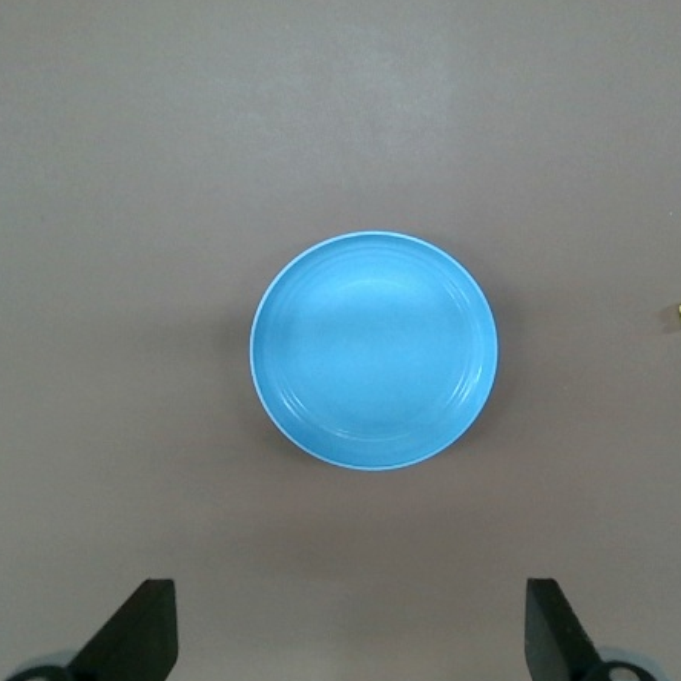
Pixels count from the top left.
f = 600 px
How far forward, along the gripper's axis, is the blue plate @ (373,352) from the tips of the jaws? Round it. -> 33 centimeters
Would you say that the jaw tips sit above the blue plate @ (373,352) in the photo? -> no
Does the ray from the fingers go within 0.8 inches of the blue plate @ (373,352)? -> no
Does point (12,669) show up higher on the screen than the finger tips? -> no
